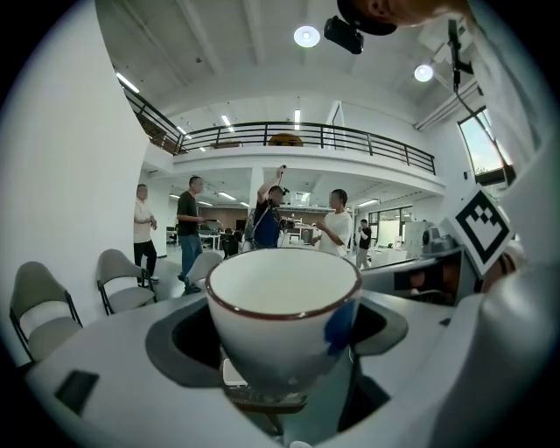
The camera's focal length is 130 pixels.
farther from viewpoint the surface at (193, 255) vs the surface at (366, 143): The surface at (366, 143)
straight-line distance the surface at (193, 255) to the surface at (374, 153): 4.3 metres
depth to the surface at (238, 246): 2.9 metres
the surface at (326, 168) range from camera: 2.5 metres
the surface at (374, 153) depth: 2.6 metres
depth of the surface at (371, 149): 2.5 metres
